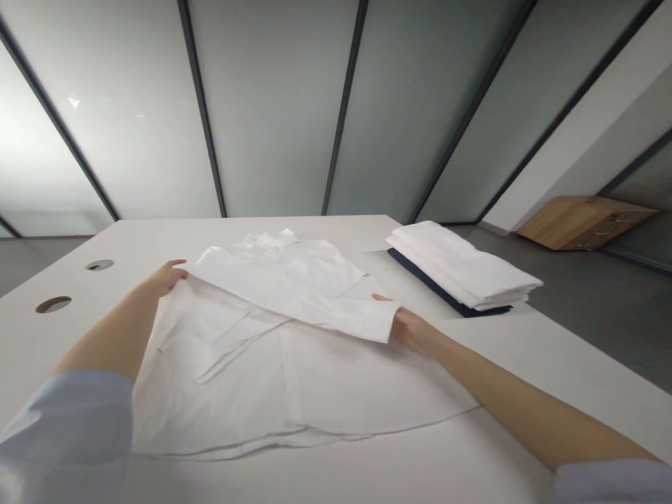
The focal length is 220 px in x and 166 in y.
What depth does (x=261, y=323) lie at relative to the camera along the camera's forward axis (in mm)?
412

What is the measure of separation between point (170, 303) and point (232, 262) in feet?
0.69

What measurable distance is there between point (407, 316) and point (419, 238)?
32.7cm

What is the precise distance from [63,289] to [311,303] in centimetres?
63.1

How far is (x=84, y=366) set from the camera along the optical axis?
0.18 m

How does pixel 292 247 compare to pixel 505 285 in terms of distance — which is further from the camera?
pixel 292 247

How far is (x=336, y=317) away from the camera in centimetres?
41.2

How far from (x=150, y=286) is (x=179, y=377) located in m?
0.21

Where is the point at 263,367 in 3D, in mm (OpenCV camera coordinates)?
(-117, 255, 339)

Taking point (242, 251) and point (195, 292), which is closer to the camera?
point (195, 292)

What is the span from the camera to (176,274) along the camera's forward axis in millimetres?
404

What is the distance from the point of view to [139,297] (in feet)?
0.98

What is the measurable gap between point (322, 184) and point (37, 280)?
2009 mm

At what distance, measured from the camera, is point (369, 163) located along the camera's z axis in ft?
6.58

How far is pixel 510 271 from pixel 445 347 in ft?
0.87

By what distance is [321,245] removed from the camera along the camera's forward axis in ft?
2.44

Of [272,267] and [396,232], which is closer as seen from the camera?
[272,267]

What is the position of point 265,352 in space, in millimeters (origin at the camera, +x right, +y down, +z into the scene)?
(-123, 235, 362)

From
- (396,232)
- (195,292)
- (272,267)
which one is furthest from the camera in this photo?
(396,232)

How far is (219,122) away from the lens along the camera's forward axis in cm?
140.6

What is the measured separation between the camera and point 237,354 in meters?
0.34

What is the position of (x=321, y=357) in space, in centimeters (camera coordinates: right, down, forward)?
(-2.6, 24.2, 38.0)

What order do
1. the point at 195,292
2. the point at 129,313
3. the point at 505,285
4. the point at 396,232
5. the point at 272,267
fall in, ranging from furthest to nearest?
the point at 396,232, the point at 272,267, the point at 505,285, the point at 195,292, the point at 129,313
